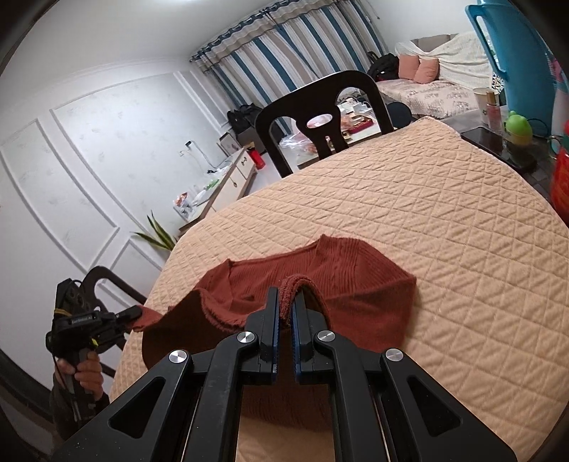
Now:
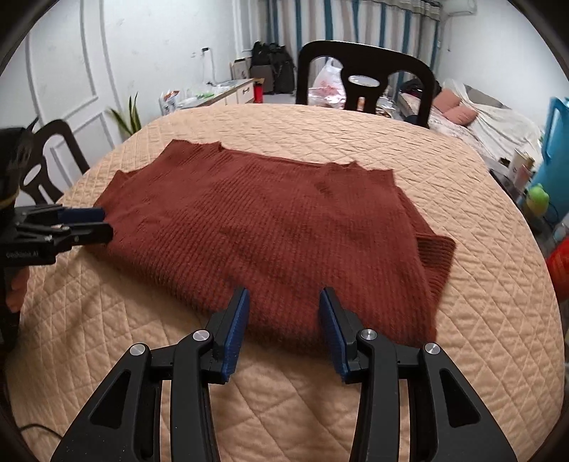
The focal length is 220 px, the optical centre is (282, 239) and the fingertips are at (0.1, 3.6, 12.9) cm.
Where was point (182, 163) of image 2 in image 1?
[211, 288]
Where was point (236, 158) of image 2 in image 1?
[244, 270]
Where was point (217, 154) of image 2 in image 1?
[231, 271]
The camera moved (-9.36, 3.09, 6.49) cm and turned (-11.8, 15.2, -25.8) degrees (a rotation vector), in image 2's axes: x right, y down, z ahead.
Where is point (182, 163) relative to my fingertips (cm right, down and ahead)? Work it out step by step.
Match in image 1: (211, 288)
Lens distortion: too large to triangulate
Depth by eye ~ 25.1 cm
Right of the camera ~ -13.0 cm
Down from the camera ~ -9.8 cm
From the fingertips = (right, down, depth) - fingertips = (-13.0, -9.8, 25.1) - (0.1, 3.6, 12.9) = (-13.1, -13.4, 12.2) cm
Would the fingertips close on that exact spot? no
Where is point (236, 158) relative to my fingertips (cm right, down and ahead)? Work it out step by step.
Match in image 1: (244, 270)
Lens distortion: small
Corrected for the turn = (244, 270) rotated by (11.8, -15.2, 25.8) degrees = (181, 191)
Disparity in x = 181 - 236 = -55 px
Pixels from centre = 181 - 282 = -101 px
Depth = (focal length * move right - pixels from centre * move ahead) / disparity = (220 * (-9.36) - (-101) * 6.49) / (-55) = (-2059.2 - (-655.49)) / (-55) = -1403.71 / (-55) = 25.5 cm
Right of the camera ~ -5.8 cm
Down from the camera ~ -10.0 cm
From the fingertips = (right, down, depth) - fingertips = (-5.8, -10.0, 25.5) - (0.1, 3.6, 12.9) = (-5.9, -13.6, 12.6) cm
Would the fingertips close on that exact spot? no
